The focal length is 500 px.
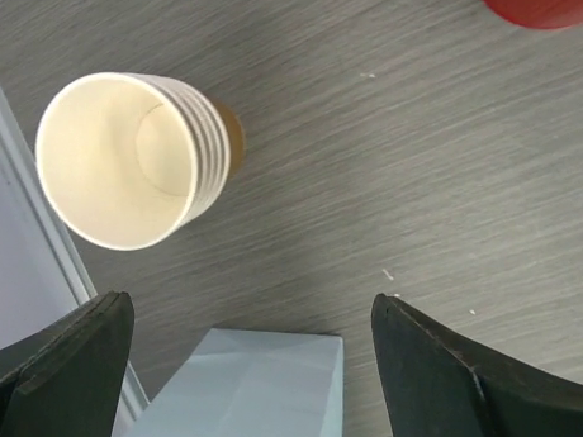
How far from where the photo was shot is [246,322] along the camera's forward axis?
1.347 feet

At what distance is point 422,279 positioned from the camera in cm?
37.6

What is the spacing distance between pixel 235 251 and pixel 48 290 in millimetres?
212

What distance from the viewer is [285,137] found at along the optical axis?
0.372m

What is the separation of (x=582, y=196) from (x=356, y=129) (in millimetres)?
158

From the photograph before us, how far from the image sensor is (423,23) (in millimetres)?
340

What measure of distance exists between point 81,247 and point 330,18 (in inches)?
10.87

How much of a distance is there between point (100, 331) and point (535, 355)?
0.352 metres

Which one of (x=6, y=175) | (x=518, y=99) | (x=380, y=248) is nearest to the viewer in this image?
(x=518, y=99)

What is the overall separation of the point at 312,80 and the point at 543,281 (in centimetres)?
21.8

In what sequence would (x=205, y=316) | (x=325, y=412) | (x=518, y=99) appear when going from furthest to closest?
(x=205, y=316)
(x=518, y=99)
(x=325, y=412)

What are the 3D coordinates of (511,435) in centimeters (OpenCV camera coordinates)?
(3.0, 3.0, 6.9)

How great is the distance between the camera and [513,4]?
0.299 m

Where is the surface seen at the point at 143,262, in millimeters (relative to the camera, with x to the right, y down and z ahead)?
(-126, 38, 416)

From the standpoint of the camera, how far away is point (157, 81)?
0.251 meters

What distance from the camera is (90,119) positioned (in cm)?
25.5

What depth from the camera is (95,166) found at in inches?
10.47

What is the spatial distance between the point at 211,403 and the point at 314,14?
0.268 meters

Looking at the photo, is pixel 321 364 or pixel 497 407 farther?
pixel 321 364

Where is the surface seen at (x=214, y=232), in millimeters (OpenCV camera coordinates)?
(-62, 11, 398)

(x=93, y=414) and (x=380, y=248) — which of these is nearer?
(x=93, y=414)

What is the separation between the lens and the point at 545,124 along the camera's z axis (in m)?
0.340

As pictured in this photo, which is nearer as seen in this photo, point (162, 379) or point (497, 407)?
point (497, 407)
